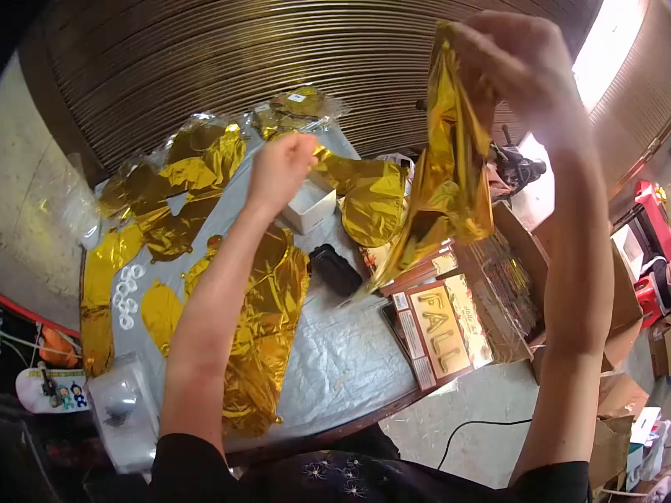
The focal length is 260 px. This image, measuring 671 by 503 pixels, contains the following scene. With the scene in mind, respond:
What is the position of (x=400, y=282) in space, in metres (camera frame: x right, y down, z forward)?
(0.121, 0.058, 0.469)

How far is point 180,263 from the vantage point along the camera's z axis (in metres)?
0.50

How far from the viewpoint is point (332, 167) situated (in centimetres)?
62.1

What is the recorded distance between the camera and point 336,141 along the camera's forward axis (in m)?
0.66

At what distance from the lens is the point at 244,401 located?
1.256ft

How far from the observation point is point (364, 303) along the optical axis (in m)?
0.48

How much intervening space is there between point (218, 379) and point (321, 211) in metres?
0.36

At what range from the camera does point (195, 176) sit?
23.09 inches

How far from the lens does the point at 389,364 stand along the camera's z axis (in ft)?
1.39

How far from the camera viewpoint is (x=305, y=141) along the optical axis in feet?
1.12

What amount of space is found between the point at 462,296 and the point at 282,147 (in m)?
0.42

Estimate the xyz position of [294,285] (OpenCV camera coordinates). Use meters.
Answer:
(-0.078, 0.065, 0.487)

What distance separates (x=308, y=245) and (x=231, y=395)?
1.104ft

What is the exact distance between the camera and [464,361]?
40.8 centimetres

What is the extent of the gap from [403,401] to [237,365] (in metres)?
0.30

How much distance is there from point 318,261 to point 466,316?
12.26 inches

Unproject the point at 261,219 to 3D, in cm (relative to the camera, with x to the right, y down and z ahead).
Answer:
(-8.7, -3.7, 29.3)

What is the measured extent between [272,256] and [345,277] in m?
0.15
